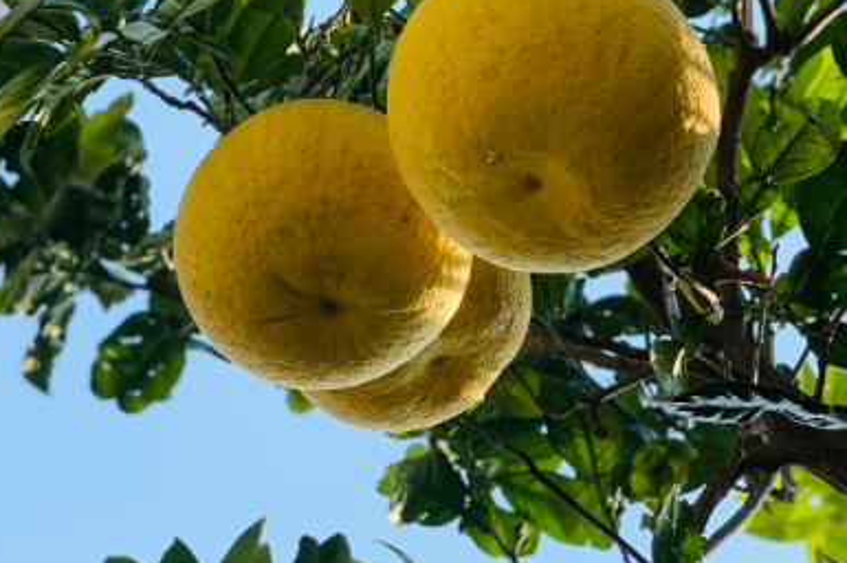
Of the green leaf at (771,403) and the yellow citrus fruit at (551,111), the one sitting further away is the green leaf.
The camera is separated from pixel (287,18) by 92.6 cm.
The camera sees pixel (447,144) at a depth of 66.1 cm.
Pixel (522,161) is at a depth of 66.6 cm.
